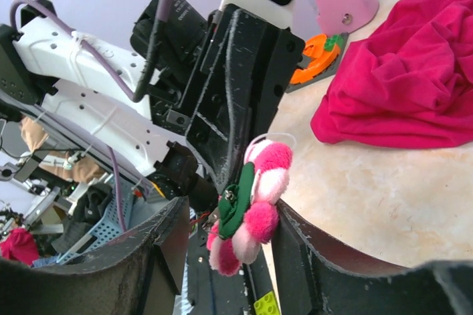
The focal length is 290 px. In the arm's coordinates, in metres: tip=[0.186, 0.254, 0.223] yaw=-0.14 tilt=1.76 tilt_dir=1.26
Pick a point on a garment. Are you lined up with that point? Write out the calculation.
Garment: at (423, 91)
Going straight down, the gripper lands at: (227, 202)
Gap right in the image ~ 0.148 m
Gap up in the image ~ 0.180 m
Image right, in the arm's axes = (cos(yaw), sin(yaw)) = (cos(-0.14), sin(-0.14)) = (0.990, -0.140)
Image up, in the arm's axes = (-sin(yaw), cos(yaw)) = (0.140, 0.990)
Move = gap right * image right + gap up * image up = 0.148 * (0.990, -0.140) + 0.180 * (0.140, 0.990) = (0.172, 0.157) m
New position = tip + move = (0.186, 0.254) + (0.172, 0.157) = (0.358, 0.411) m
Length of the move = sqrt(0.172**2 + 0.157**2) = 0.233 m
Lined up (within 0.02 m)? 0.233 >= 0.02, so no
